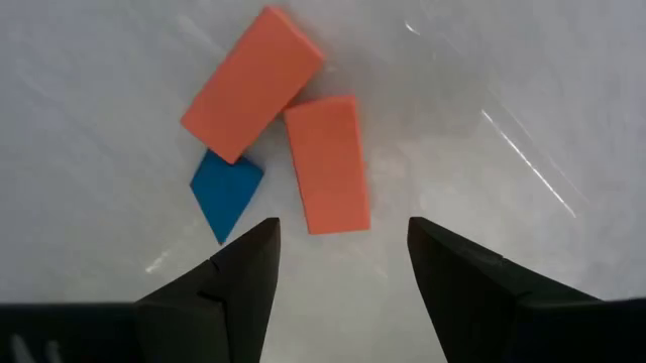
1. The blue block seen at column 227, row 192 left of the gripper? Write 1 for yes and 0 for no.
1
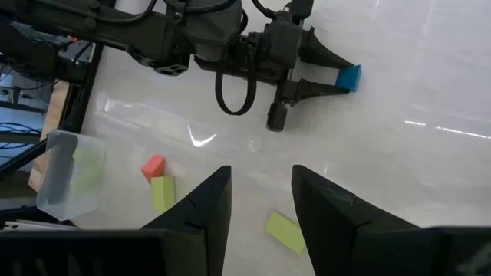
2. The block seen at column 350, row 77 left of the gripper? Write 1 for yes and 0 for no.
0
